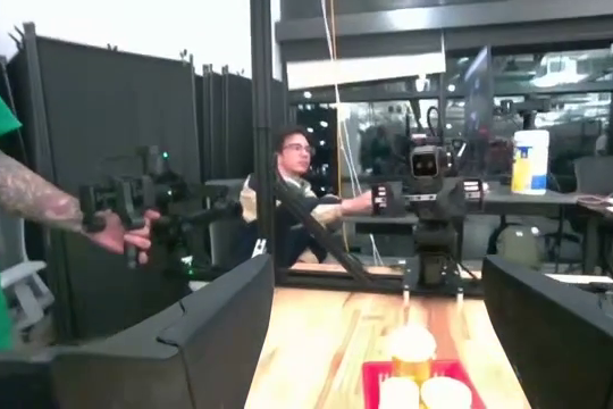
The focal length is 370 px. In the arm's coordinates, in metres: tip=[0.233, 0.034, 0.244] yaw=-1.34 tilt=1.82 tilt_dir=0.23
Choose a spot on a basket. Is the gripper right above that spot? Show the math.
Basket: pixel (376, 369)
Where the gripper would land: below the picture
Error right in the picture ≈ 0.020 m
Error up in the picture ≈ 0.288 m
Picture right, in the arm's axes = (cos(yaw), sin(yaw)) = (cos(-1.34), sin(-1.34)) = (0.229, -0.973)
Picture up, in the arm's axes = (-sin(yaw), cos(yaw)) = (0.973, 0.229)
Move = error right * picture right + error up * picture up = 0.020 * (0.229, -0.973) + 0.288 * (0.973, 0.229) = (0.285, 0.046) m
New position = tip + move = (0.233, 0.034) + (0.285, 0.046) = (0.518, 0.080) m
Length of the move = sqrt(0.285^2 + 0.046^2) = 0.289 m
Lined up (within 0.02 m)? 0.289 >= 0.02, so no
